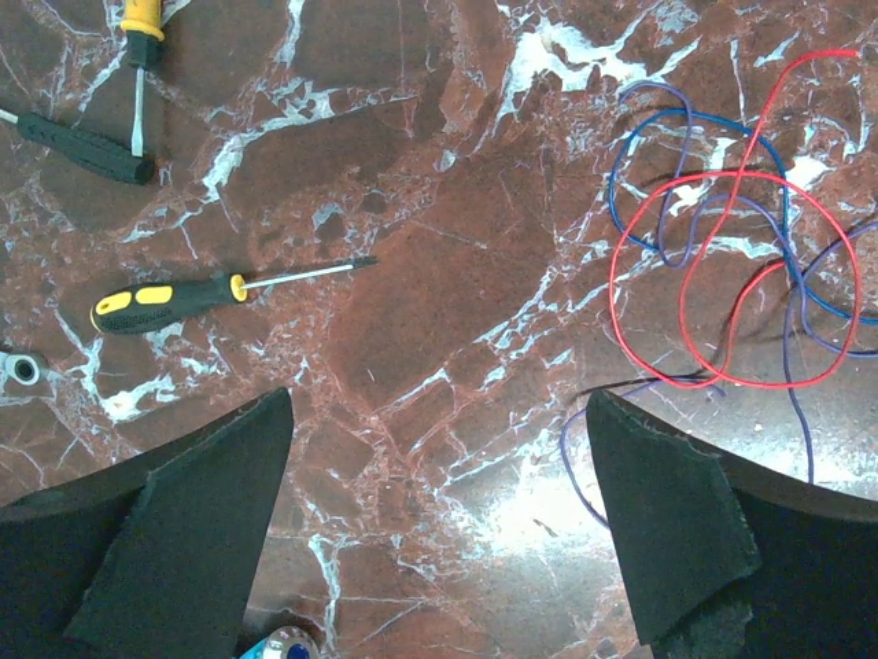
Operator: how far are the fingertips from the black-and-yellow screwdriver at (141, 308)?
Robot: Around 20.1 cm.
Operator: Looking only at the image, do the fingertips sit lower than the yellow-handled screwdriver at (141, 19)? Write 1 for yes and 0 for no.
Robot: 1.
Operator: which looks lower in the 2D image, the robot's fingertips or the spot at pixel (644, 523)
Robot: The spot at pixel (644, 523).
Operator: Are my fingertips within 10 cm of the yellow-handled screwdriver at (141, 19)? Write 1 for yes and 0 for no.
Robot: 0
